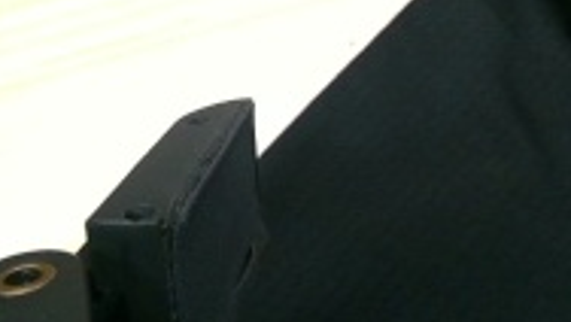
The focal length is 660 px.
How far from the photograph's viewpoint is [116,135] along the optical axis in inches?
5.99

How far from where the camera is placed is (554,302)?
0.414 ft

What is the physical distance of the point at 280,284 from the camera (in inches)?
5.20

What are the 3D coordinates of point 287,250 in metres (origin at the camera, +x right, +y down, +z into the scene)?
(0.001, 0.018, 0.135)

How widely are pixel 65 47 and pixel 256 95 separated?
1.86 inches

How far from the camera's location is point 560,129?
0.142 m

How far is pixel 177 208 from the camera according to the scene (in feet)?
0.241

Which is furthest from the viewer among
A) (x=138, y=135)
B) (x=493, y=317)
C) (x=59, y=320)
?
(x=138, y=135)

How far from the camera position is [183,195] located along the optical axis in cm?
7.6

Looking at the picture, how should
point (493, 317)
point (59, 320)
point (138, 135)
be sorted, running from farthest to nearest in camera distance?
point (138, 135) > point (493, 317) > point (59, 320)

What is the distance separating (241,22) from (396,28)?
0.124 feet

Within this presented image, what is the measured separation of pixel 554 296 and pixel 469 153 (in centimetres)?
3.5

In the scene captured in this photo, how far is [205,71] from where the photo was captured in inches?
6.22

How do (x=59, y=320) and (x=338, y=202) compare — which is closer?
(x=59, y=320)

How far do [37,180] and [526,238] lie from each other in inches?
4.06

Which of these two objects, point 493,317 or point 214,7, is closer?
point 493,317

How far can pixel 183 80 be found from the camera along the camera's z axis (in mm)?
157

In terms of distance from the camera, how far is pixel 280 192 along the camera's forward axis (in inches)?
5.55

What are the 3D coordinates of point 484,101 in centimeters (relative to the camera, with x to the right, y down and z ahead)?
(4.6, -1.4, 14.7)

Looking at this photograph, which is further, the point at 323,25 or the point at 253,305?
the point at 323,25

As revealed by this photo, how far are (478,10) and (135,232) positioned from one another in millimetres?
116

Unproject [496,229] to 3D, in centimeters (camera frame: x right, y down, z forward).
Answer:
(4.4, 1.4, 13.4)

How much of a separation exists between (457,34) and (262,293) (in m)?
0.076
